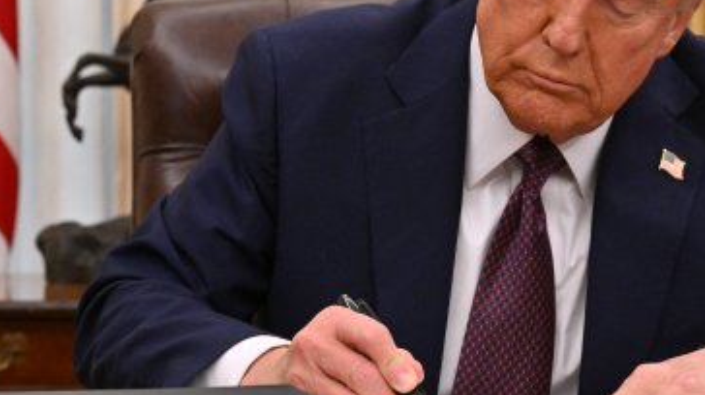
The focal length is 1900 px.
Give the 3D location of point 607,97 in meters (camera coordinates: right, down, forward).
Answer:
(0.28, -0.11, 2.08)

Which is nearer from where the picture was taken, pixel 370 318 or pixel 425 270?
pixel 370 318

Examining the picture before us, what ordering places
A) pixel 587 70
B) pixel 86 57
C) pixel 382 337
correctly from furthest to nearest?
pixel 86 57
pixel 587 70
pixel 382 337

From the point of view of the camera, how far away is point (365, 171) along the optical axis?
2201mm

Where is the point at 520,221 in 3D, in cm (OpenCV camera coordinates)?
(19, 3, 214)

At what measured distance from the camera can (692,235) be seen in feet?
7.21

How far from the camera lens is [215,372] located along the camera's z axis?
187cm

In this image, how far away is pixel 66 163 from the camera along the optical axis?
14.0 feet

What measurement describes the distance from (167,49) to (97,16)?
1.64 meters

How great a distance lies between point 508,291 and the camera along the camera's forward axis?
2.12 m

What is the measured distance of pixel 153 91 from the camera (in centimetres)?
268

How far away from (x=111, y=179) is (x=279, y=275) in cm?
209

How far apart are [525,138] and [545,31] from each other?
0.60 ft

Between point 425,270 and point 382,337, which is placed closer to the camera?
point 382,337

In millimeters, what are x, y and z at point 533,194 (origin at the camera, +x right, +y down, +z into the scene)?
(204, -3, 2149)

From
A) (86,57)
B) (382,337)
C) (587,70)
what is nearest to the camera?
(382,337)

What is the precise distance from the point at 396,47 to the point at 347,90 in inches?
3.9

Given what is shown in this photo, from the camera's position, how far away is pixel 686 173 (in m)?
2.21

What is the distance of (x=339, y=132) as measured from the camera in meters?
2.23

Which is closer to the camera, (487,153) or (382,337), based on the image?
(382,337)

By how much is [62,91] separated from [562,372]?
209 centimetres

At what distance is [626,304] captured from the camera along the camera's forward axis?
2.14 m

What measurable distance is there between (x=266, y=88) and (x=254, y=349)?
51cm
